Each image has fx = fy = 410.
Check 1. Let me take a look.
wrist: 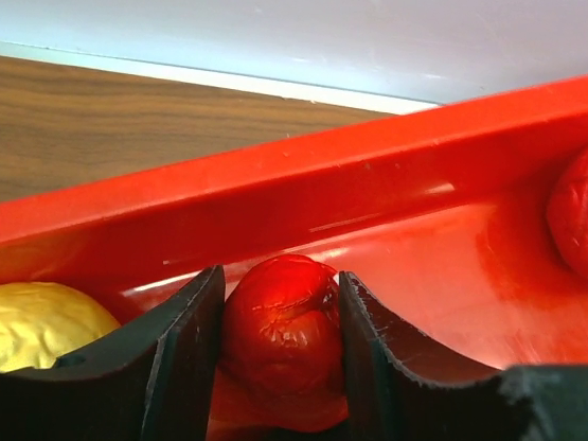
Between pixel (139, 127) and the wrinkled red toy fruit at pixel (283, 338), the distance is 149 millimetres.
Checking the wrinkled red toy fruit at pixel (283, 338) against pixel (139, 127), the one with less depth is the wrinkled red toy fruit at pixel (283, 338).
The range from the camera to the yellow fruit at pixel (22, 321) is 124 millimetres.
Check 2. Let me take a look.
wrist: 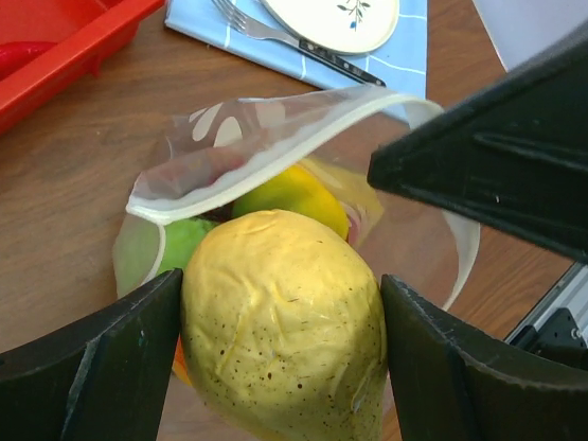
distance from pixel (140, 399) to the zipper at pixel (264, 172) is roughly 72 millimetres
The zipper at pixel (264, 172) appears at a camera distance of 131 millimetres.
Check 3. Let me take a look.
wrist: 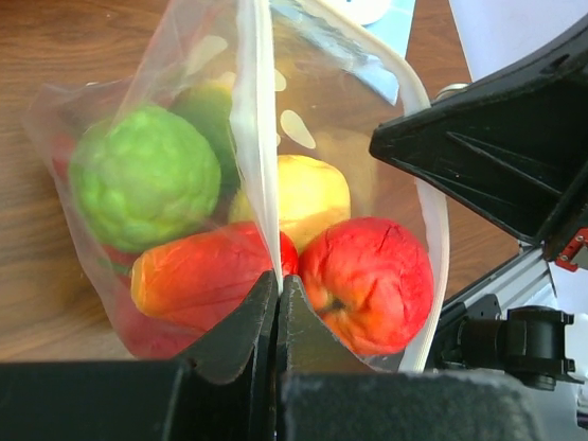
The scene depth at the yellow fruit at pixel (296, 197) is 219 millimetres.
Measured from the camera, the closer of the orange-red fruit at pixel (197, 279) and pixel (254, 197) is pixel (254, 197).
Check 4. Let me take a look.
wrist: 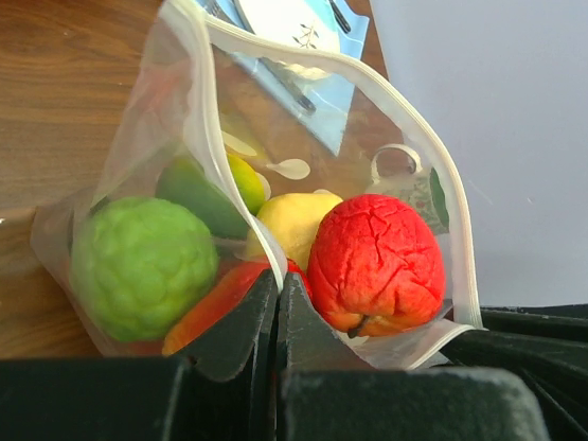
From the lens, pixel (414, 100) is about 805 millimetres away.
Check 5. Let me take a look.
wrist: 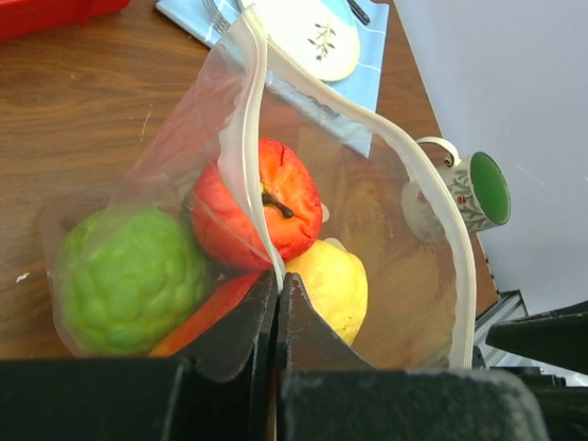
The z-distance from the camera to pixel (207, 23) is 437 millimetres.
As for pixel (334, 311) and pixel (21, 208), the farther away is pixel (21, 208).
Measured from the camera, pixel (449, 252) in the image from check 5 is 208 millimetres away.
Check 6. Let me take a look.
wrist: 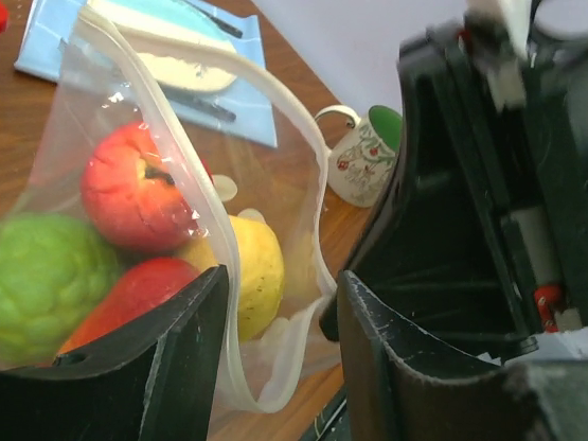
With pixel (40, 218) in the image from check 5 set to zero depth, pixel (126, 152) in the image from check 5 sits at 52 millimetres.
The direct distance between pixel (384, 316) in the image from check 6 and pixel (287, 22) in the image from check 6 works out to 845 millimetres.
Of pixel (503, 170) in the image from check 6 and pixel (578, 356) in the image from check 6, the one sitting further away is pixel (578, 356) in the image from check 6.
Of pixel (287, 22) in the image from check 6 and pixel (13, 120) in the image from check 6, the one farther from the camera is pixel (287, 22) in the image from check 6.
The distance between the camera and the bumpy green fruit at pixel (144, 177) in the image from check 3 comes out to 201 millimetres.
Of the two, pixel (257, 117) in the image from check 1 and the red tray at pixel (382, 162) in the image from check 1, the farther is pixel (257, 117) in the image from check 1.
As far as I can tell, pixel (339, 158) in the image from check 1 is 128 millimetres from the camera.
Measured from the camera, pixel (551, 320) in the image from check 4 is 174 millimetres away.
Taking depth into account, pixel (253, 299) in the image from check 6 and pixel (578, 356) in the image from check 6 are 696 millimetres apart.
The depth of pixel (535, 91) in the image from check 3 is 138 millimetres.
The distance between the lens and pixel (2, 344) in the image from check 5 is 274 millimetres.
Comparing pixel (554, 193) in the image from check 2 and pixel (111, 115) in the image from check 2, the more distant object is pixel (111, 115) in the image from check 2.
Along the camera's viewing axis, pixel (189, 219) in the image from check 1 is 135 millimetres out.
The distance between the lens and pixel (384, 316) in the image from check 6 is 100 millimetres.
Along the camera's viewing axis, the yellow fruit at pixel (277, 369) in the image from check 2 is 114 millimetres out.
